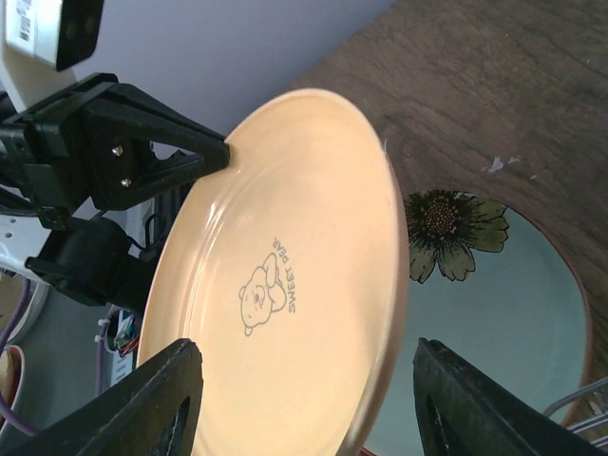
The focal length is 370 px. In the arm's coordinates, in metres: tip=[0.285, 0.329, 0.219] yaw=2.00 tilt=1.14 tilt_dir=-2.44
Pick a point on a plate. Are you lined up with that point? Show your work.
Plate: pixel (281, 273)
Where the gripper would land if it went straight down: (467, 443)
Error right in the image ≈ -0.043 m
Error up in the image ≈ 0.060 m
Image right, in the arm's axes = (cos(yaw), sin(yaw)) = (cos(2.00), sin(2.00)) = (-0.416, 0.909)
Image up, in the arm's axes = (-sin(yaw), cos(yaw)) = (-0.909, -0.416)
Move = error right * image right + error up * image up = -0.043 * (-0.416, 0.909) + 0.060 * (-0.909, -0.416) = (-0.037, -0.064) m
New position = tip + move = (0.285, 0.329) + (-0.037, -0.064) = (0.248, 0.265) m
Distance to move = sqrt((-0.037)^2 + (-0.064)^2) = 0.074 m
Lined up (within 0.02 m)? 0.074 >= 0.02, so no
